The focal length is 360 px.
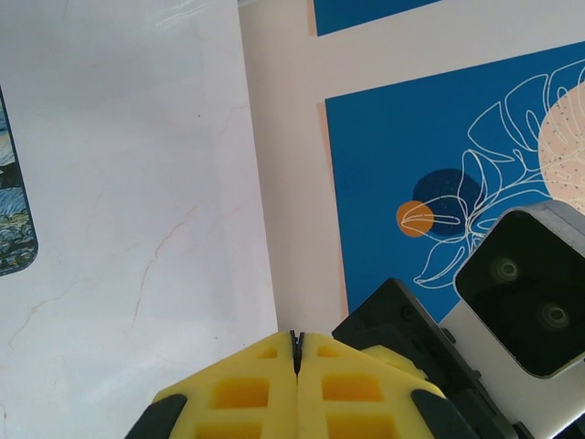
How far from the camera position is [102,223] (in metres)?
0.35

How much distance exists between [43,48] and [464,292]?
37.8cm

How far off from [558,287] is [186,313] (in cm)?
41.5

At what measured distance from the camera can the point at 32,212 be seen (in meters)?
0.29

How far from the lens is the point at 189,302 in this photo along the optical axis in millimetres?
456

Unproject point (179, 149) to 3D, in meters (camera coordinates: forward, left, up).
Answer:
(0.465, 0.147, 0.090)

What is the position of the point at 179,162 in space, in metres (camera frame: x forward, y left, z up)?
(0.463, 0.146, 0.073)

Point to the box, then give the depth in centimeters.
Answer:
(15, 202), 21.3 centimeters

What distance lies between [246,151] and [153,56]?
223 millimetres

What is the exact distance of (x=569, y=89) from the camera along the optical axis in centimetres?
51.1

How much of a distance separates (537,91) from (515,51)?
6.9 cm

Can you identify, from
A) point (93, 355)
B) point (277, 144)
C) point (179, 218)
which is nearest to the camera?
point (93, 355)

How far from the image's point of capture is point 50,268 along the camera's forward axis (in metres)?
0.30

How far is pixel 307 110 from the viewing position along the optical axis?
2.171 ft

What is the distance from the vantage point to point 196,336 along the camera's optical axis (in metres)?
0.46

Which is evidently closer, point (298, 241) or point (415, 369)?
point (415, 369)

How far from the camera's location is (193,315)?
461mm

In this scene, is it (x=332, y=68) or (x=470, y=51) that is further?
(x=332, y=68)
